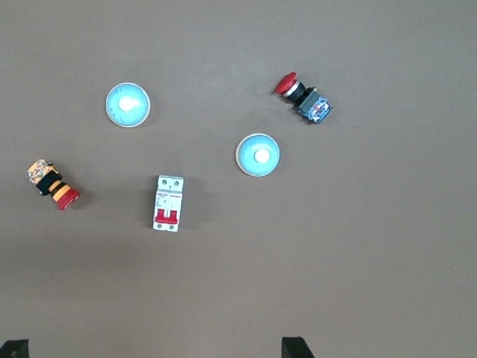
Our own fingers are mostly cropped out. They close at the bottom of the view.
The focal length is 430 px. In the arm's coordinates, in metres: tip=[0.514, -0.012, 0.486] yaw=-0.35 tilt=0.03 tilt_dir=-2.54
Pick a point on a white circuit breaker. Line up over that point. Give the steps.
White circuit breaker: pixel (170, 186)
Spot straight below the gripper: (178, 188)
Gap right in the image ~ -0.011 m
Gap up in the image ~ 0.003 m
Image right, in the arm's axes = (cos(yaw), sin(yaw)) = (cos(-0.35), sin(-0.35)) = (0.939, -0.343)
Image up, in the arm's axes = (-sin(yaw), cos(yaw)) = (0.343, 0.939)
Move = gap right * image right + gap up * image up = -0.011 * (0.939, -0.343) + 0.003 * (0.343, 0.939) = (-0.009, 0.007) m
Target = tip + move = (0.514, -0.012) + (-0.009, 0.007) = (0.505, -0.005) m
Distance to move = sqrt((-0.009)**2 + 0.007**2) = 0.011 m
Already lined up (within 0.02 m)? 0.011 < 0.02, so yes
